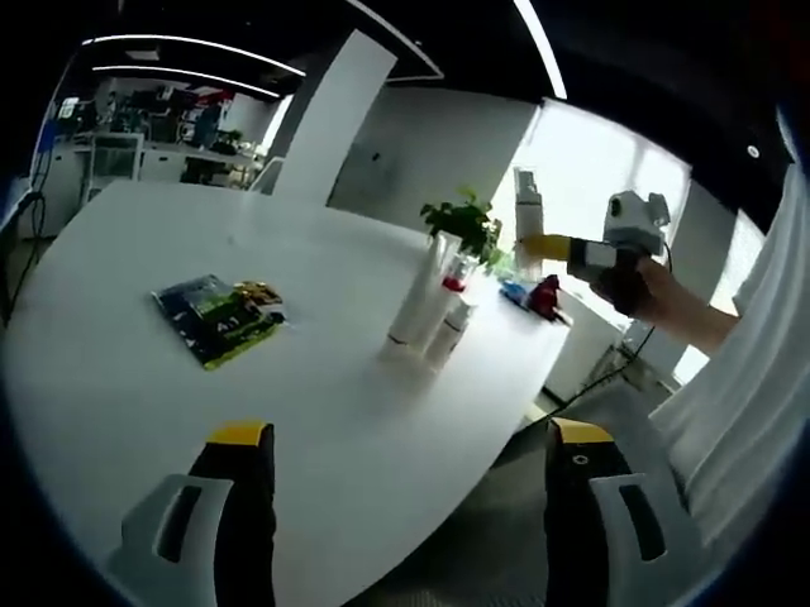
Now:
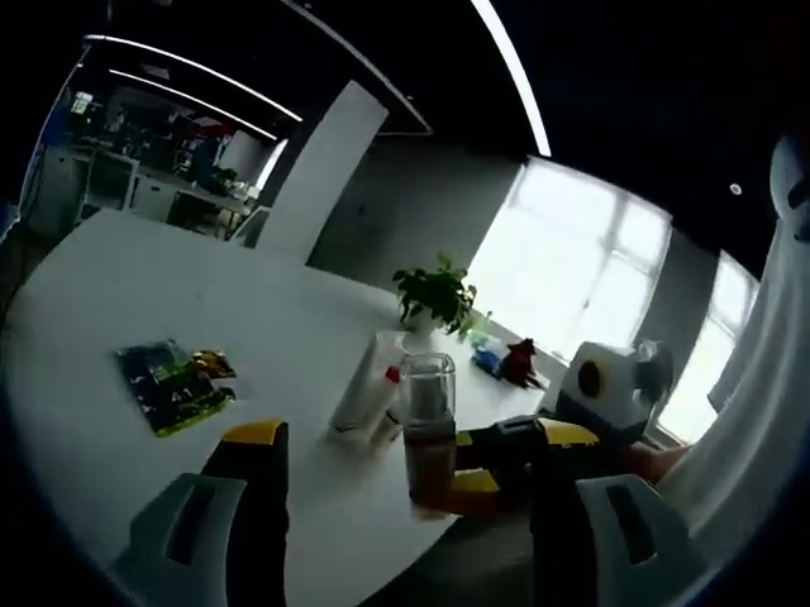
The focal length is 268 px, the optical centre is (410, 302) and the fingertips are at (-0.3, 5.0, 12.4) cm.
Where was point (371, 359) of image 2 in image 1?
[430, 268]
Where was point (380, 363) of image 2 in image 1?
[439, 271]
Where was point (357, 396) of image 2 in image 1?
[416, 305]
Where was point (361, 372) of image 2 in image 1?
[419, 281]
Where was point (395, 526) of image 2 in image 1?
[453, 444]
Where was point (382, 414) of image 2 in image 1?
[438, 326]
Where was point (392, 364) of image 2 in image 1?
[449, 275]
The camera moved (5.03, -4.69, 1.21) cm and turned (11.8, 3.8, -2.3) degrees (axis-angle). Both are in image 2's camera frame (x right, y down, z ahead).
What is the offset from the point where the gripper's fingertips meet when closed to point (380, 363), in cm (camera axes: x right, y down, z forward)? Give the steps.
In image 1: (439, 271)
Lens distortion: small
With the camera's turn undone = (439, 271) rotated by (-11.8, -3.8, 2.3) degrees = (421, 327)
Disparity in x = 421 − 380 = 41 px
Pixels from centre = 421 − 410 = 11 px
Depth = (focal length × move right − pixels from centre × move ahead) / disparity = (268 × 5.03 − 11 × 1.21) / 41 = (1348.04 − 13.31) / 41 = 1334.73 / 41 = 32.6 cm
Right of the camera ≈ -3.8 cm
Down from the camera ≈ 7.6 cm
Offset = (right, down, depth) − fingertips = (-3.8, 7.6, 32.6) − (-0.3, 5.0, 12.4) = (-3.5, 2.6, 20.2) cm
Would closing now pinch that exact spot? no
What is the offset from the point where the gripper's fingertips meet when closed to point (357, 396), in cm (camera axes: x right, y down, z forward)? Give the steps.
In image 1: (416, 305)
Lens distortion: too large to triangulate
Depth ≈ 31.4 cm
Right of the camera ≈ -6.6 cm
Down from the camera ≈ 11.7 cm
Offset = (right, down, depth) − fingertips = (-6.6, 11.7, 31.4) − (-0.3, 5.0, 12.4) = (-6.3, 6.7, 19.0) cm
Would closing now pinch that exact spot? no
